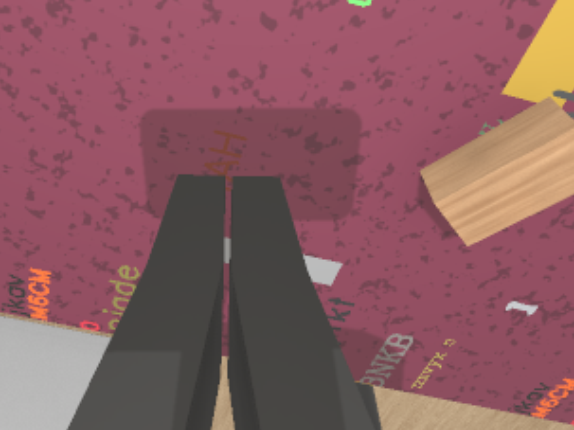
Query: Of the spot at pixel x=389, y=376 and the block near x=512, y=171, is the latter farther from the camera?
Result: No
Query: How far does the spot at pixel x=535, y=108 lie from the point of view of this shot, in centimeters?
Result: Around 21.0 cm
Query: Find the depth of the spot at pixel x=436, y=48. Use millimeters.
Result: Around 196 mm
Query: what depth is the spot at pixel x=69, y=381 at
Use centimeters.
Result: Around 156.7 cm
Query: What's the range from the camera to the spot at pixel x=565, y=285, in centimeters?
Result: Around 27.4 cm
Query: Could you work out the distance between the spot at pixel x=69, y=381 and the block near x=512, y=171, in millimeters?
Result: Around 1633 mm
